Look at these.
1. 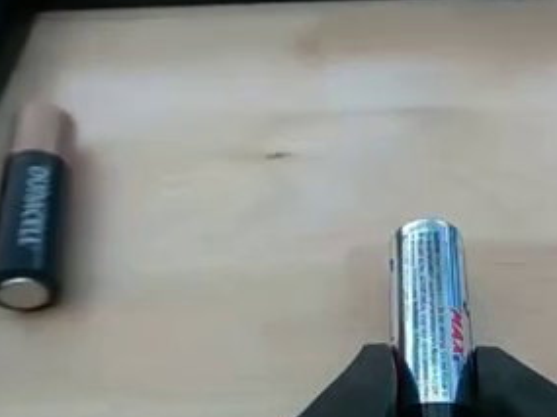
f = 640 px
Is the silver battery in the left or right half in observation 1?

Right

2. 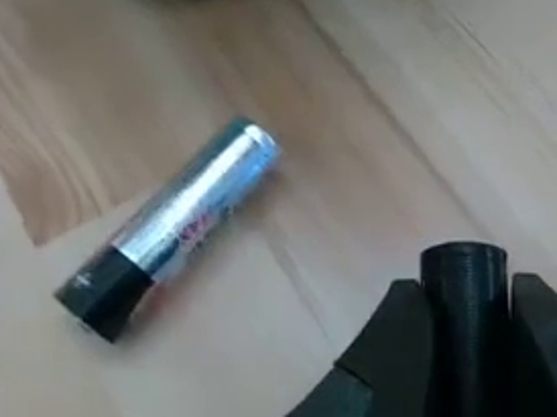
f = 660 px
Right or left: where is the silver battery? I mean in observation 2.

Left

